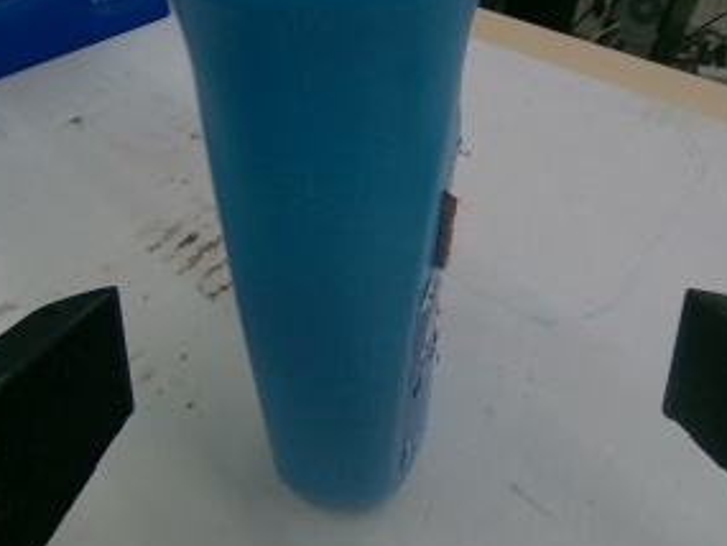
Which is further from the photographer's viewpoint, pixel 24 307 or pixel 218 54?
pixel 24 307

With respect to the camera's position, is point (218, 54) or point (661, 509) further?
point (661, 509)

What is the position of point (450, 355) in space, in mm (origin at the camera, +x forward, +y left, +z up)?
(210, -32, -31)

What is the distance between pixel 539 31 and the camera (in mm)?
397

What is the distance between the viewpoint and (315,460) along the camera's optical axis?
14.3cm

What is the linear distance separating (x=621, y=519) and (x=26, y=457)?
166 mm

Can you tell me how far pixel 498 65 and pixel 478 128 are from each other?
78mm

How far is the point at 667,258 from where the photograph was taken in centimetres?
24.6

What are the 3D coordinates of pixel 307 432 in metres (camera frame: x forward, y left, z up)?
(0.134, 0.014, -0.039)

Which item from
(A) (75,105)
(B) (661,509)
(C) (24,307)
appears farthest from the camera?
(A) (75,105)

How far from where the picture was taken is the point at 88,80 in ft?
1.159

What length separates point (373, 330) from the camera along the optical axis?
0.350 ft

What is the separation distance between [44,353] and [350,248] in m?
0.047

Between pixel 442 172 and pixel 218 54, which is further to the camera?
pixel 442 172

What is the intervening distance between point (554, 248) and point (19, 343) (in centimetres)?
22.2

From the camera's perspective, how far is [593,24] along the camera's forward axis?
57.78 inches

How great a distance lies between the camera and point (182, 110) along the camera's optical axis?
0.328m

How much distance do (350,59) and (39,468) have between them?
64mm

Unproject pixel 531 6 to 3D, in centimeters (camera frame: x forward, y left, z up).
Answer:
(139.8, -42.0, 66.7)

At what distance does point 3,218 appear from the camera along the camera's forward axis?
0.262 meters

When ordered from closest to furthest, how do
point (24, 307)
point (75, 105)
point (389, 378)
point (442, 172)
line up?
point (442, 172) → point (389, 378) → point (24, 307) → point (75, 105)

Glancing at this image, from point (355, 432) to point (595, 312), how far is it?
0.134m

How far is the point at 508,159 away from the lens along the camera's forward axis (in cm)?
29.5
